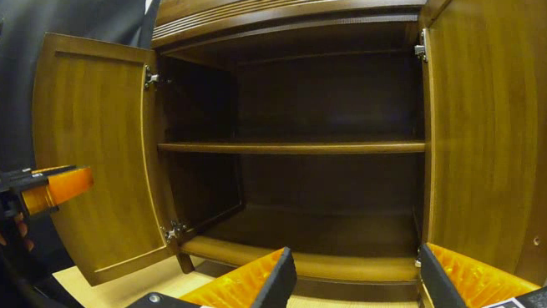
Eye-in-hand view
Guess how far the spot at (472, 117) is from the lens.
Answer:
That's 182 mm.
In three-dimensional space, how far apart are the spot at (542, 225) and the spot at (392, 147)?
Answer:
Straight line: 288 mm.
Estimate how far the spot at (472, 117) lies from the spot at (202, 11) in the physical scene.
Answer:
Approximately 488 mm.
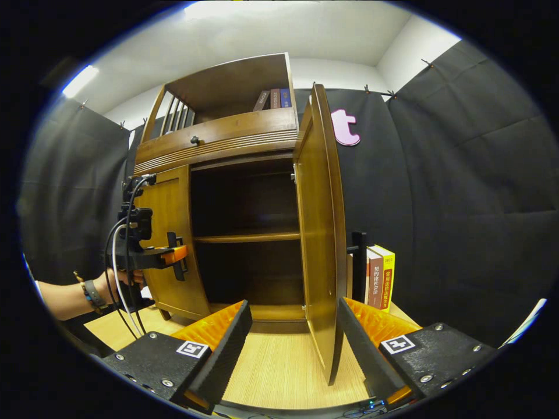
Guess how far the spot at (258, 287) is from the lens.
Answer:
That's 725 mm.
In three-dimensional space, how far apart are the spot at (229, 320) and the spot at (421, 306)?
Answer:
Straight line: 1280 mm.
Estimate how far the spot at (258, 287) lies from the spot at (321, 145) in the physical scene.
Answer:
Approximately 726 mm.
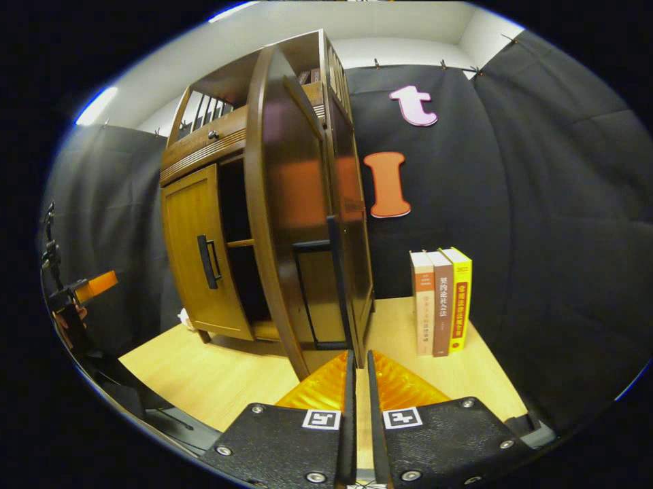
Guess how far the spot at (355, 85) is from the lens.
Answer:
That's 796 mm.
In three-dimensional space, how far apart are the spot at (511, 346) and the spot at (300, 339)?
Answer:
Straight line: 1189 mm.
Estimate how far the spot at (467, 366) lies from the spot at (337, 157) in the physical scene.
Answer:
Approximately 584 mm.
